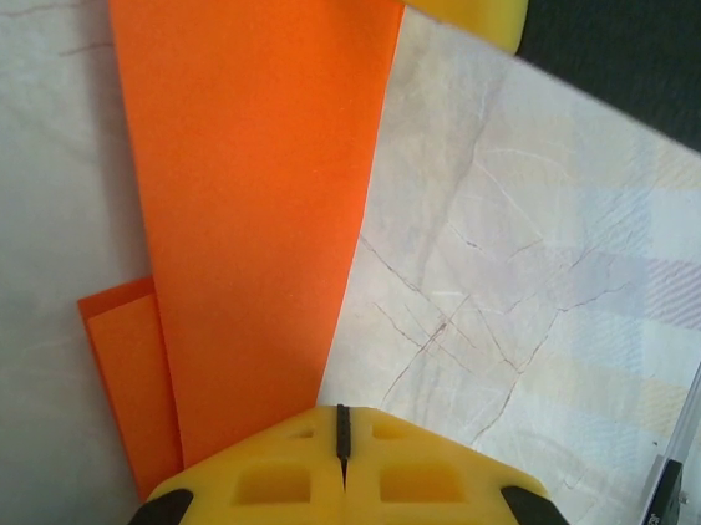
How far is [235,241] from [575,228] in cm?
15.6

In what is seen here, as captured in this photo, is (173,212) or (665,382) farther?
(665,382)

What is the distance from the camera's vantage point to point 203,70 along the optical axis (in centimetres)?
6.4

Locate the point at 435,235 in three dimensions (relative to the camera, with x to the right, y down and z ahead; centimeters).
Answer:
(2.0, -0.6, 11.7)

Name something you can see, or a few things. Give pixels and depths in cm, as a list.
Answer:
- long folded strip (248, 199): 7.3 cm

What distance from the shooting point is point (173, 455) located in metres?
0.072

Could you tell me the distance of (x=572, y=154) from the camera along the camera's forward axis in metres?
0.176

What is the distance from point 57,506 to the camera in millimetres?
61

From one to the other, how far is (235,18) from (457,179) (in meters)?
0.071

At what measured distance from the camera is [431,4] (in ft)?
0.209

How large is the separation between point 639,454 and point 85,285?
1.272 feet

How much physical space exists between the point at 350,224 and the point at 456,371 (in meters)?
0.063

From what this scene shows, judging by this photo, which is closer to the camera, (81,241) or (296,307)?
(81,241)

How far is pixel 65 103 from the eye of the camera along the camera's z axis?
5.6 cm

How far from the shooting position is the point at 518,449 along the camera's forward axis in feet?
0.573

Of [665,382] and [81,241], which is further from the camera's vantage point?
[665,382]

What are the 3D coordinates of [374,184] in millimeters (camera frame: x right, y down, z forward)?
(5, -16, 98)

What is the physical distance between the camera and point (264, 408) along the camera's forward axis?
8.2cm
